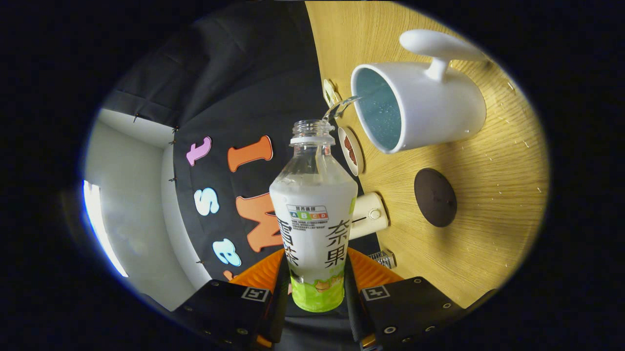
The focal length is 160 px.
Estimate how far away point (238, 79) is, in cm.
78.7
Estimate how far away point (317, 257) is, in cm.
9.4
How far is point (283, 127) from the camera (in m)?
0.77
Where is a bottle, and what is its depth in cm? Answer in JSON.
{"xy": [315, 214], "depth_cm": 8.5}
